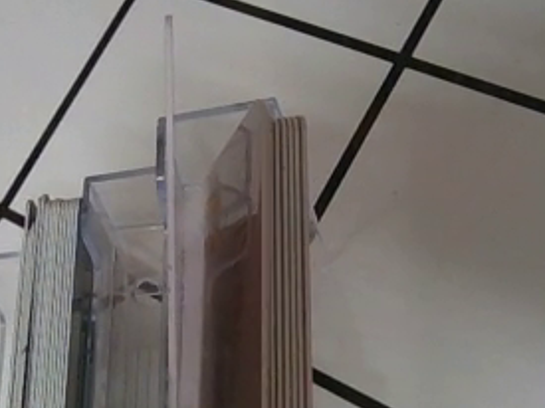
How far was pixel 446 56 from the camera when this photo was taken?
0.834ft

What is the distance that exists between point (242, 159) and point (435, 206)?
0.123m

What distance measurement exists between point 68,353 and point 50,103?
14.2 cm

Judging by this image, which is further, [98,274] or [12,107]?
[12,107]

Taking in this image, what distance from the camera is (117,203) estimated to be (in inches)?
7.00

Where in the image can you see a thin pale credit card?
[169,258]

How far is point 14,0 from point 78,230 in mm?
164

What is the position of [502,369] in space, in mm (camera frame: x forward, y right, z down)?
(215, 61, 44)

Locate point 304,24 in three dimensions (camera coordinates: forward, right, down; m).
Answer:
(0.268, 0.009, -0.058)

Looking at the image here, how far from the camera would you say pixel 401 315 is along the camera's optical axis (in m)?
0.226

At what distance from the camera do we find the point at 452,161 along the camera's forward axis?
0.241m

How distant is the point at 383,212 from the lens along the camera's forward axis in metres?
0.238

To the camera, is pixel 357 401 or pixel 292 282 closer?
pixel 292 282

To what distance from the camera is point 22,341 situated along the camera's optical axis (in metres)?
0.159

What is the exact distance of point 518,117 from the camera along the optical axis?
0.242m

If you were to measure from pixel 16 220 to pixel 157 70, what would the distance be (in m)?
0.071

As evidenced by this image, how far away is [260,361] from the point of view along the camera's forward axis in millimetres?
107

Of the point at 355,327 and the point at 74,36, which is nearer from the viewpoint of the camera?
the point at 355,327
